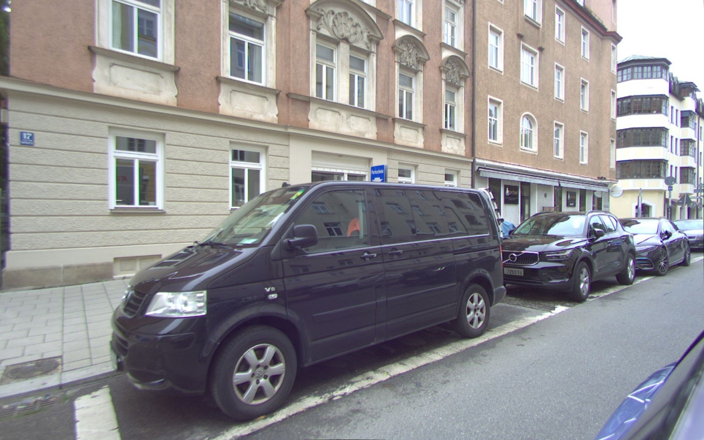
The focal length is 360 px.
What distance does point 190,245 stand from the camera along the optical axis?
3816 mm

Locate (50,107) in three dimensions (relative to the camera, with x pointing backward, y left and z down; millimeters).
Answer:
(-7230, 5904, -2075)

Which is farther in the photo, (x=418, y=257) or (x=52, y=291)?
(x=52, y=291)

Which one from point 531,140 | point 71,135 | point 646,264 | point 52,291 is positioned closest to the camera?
point 52,291

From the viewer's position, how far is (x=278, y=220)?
318 centimetres

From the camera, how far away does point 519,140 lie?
18680mm

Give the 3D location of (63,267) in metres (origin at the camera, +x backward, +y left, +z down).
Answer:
(-7.29, 5.68, 0.99)

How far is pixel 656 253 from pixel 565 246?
4831 millimetres

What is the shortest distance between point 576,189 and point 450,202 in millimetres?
22992

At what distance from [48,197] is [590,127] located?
93.4ft

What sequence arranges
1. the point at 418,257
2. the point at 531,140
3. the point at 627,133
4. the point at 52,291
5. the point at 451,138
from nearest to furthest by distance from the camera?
1. the point at 418,257
2. the point at 52,291
3. the point at 451,138
4. the point at 531,140
5. the point at 627,133

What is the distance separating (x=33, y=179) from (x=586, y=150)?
2841 centimetres

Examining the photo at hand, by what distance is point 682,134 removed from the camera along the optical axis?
41884 mm

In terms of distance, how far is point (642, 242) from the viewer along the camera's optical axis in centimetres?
948

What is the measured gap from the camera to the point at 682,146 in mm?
42018

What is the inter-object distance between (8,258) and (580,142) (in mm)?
27634

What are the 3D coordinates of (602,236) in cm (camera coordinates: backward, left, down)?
(-696, -488, 38)

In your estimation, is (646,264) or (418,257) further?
(646,264)

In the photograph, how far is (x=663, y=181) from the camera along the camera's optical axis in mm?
36763

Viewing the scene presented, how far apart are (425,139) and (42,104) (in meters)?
11.5

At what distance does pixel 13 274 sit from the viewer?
6.82 meters

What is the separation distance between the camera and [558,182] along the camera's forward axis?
20.7 m

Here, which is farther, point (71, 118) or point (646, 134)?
point (646, 134)
